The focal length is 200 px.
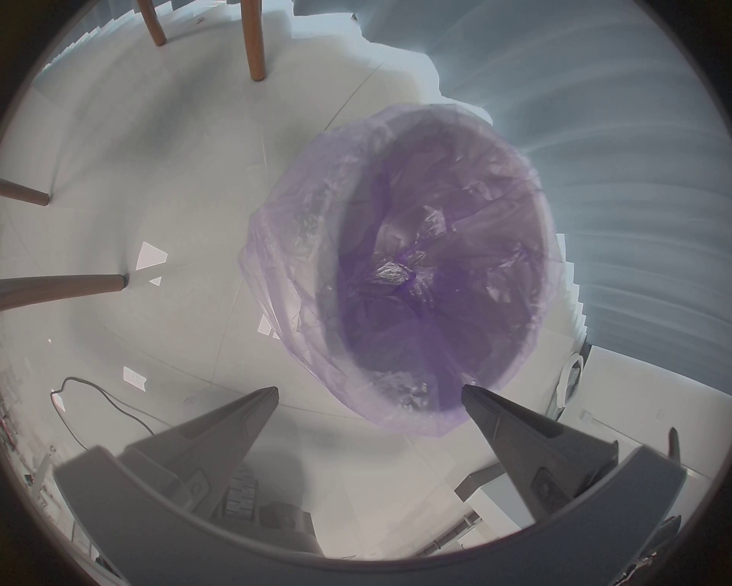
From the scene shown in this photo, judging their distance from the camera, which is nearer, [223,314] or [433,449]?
[223,314]

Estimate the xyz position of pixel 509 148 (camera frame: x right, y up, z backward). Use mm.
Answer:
(128, 129, -126)

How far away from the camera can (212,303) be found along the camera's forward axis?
0.257 m

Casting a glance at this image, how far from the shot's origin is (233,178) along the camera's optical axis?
0.777 ft

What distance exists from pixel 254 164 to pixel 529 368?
3.648 feet

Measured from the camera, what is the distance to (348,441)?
389mm

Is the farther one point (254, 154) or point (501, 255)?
point (254, 154)

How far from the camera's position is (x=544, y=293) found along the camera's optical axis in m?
0.157

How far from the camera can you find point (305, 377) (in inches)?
13.02

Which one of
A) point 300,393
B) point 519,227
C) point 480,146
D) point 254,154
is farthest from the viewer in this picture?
point 300,393

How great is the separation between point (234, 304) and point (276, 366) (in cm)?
12.4

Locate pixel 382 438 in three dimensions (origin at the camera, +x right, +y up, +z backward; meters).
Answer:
(0.040, -0.362, -0.425)

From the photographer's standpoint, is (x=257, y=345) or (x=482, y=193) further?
(x=257, y=345)

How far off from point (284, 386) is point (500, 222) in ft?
1.316

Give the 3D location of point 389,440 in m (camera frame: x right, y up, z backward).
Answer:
(0.062, -0.381, -0.437)

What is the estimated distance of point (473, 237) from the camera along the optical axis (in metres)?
0.206

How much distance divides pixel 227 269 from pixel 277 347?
5.82 inches

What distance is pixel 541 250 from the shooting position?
15.7cm

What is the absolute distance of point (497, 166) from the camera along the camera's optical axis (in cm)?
14.3

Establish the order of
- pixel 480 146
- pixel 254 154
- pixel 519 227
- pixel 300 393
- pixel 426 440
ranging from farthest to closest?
pixel 426 440, pixel 300 393, pixel 254 154, pixel 519 227, pixel 480 146

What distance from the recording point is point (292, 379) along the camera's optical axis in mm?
322

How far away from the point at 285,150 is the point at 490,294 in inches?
13.74

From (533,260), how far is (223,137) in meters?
0.448
